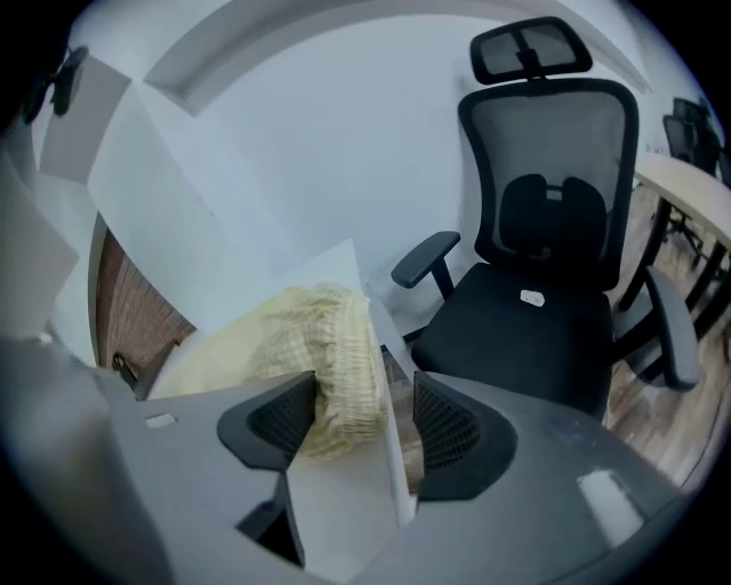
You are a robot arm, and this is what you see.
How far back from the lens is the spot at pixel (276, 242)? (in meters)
The camera is 0.521 m from the spot at pixel (276, 242).
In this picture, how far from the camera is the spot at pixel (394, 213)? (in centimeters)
53.7 cm from the camera.
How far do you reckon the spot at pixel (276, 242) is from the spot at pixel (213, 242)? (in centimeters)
Roughly 21.1 cm.
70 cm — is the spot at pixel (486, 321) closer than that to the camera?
yes
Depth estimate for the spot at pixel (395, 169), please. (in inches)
Its depth is about 18.1 in.
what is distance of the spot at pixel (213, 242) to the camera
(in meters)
Depth: 0.329 m.
